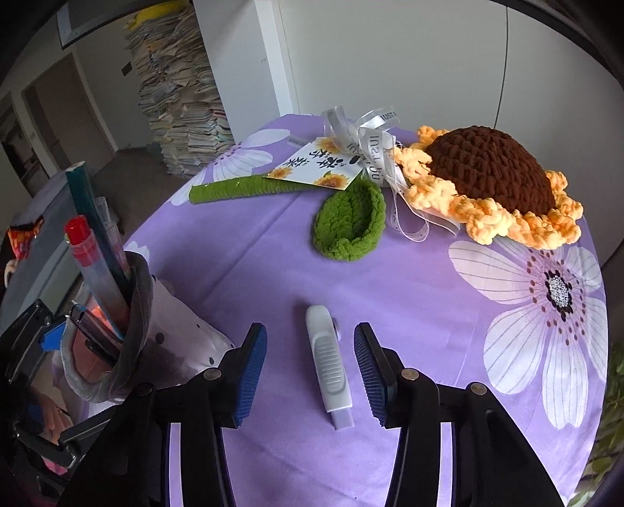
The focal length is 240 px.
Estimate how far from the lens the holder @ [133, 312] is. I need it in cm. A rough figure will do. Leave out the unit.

7

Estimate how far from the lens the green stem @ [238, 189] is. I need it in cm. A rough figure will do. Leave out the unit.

24

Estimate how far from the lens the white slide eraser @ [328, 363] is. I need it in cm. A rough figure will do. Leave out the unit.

13

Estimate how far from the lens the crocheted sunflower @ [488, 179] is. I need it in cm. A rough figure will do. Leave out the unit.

14

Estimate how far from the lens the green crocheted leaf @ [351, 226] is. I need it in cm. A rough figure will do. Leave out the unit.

19

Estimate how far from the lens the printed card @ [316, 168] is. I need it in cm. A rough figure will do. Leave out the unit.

22

